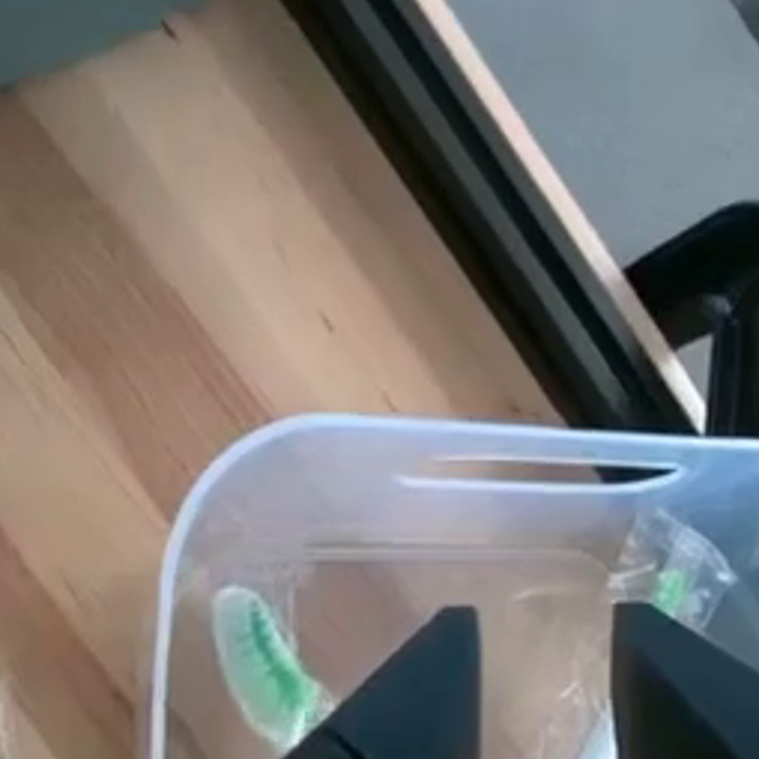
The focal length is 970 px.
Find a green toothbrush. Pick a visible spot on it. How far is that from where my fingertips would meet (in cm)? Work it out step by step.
Where the fingertips would meet: at (561, 635), depth ≈ 10.9 cm
Green toothbrush: at (264, 661), depth ≈ 18.9 cm
Forward = object depth - fingertip depth = 18.9 - 10.9 = 8.0 cm
Right of the fingertips ≈ -5.0 cm
Down from the fingertips ≈ 1.9 cm
Total distance = √(forward² + right² + down²) = √(8.0² + (-5.0)² + 1.9²) = 9.6 cm
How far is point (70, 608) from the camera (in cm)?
19.1
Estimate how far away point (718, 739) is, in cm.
7.3
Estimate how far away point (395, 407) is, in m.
0.231
